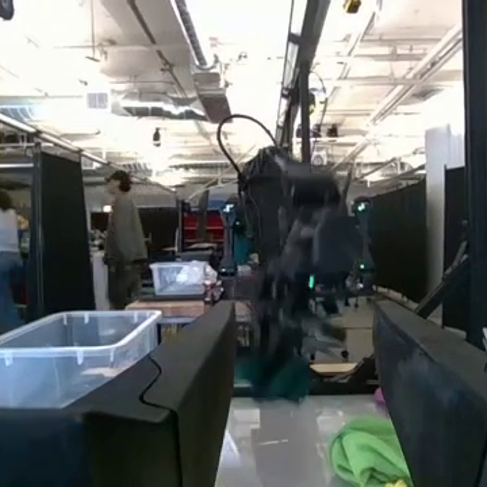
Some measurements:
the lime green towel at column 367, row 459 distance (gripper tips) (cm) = 41.6
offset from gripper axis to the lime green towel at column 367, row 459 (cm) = 9.2 right, then 31.2 down
